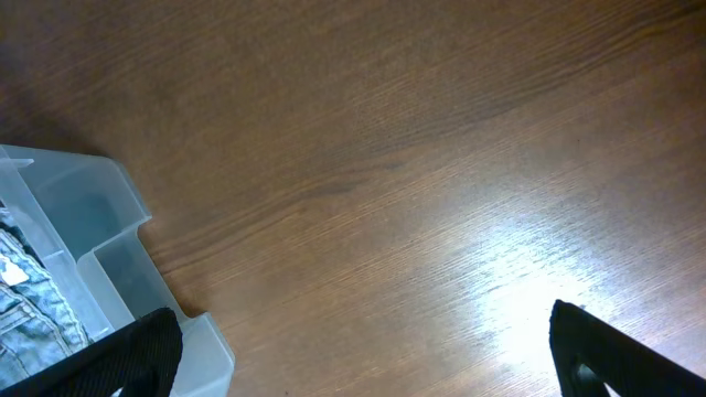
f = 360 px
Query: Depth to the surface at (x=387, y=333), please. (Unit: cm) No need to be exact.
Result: Maybe 35 centimeters.
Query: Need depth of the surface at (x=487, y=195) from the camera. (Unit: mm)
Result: Close to 337 millimeters.
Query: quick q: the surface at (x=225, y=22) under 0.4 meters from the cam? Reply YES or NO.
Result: YES
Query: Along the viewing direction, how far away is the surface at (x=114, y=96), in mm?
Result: Looks like 312 millimeters.
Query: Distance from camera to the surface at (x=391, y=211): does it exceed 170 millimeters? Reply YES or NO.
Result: YES
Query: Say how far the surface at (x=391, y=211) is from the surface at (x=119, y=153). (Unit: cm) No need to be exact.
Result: 25 centimeters
